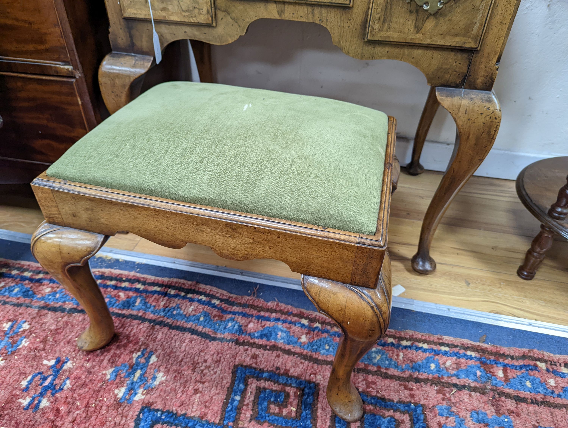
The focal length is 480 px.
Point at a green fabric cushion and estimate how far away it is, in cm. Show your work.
Position in the image: (240, 153)
Edges: (78, 141), (382, 164)
Apparent size = √((382 - 78)² + (164 - 141)²) = 305 px
Physical size ≈ 43.8 cm
Distance from the camera = focal length × physical size / apparent size = 480 × 43.8 / 305 = 68.9 cm
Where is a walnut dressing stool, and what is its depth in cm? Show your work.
Position in the image: (236, 201)
Edges: (40, 175), (387, 227)
Apparent size = √((387 - 40)² + (227 - 175)²) = 351 px
Physical size ≈ 50.1 cm
Distance from the camera = focal length × physical size / apparent size = 480 × 50.1 / 351 = 68.5 cm
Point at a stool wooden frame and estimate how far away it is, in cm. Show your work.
Position in the image: (233, 237)
Edges: (42, 223), (389, 288)
Apparent size = √((389 - 42)² + (288 - 223)²) = 353 px
Physical size ≈ 50.3 cm
Distance from the camera = focal length × physical size / apparent size = 480 × 50.3 / 353 = 68.4 cm
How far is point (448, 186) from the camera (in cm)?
94.2
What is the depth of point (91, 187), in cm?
69.4
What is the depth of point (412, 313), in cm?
100.0
